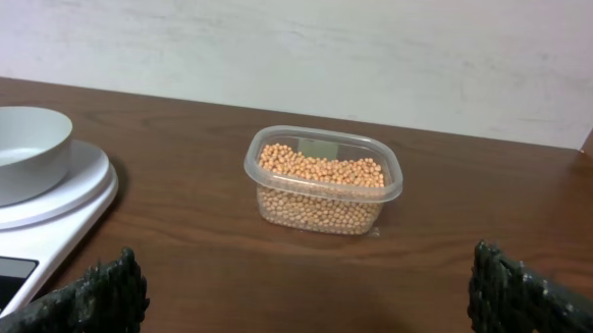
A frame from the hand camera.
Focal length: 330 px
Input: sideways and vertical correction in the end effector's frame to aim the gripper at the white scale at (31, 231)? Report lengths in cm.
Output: Left 22.9 centimetres / down 9.5 centimetres.
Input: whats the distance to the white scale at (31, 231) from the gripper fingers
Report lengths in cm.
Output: Approximately 29.3 centimetres.
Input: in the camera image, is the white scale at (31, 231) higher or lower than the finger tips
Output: Higher.
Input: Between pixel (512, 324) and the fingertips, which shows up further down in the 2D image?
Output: Pixel (512, 324).
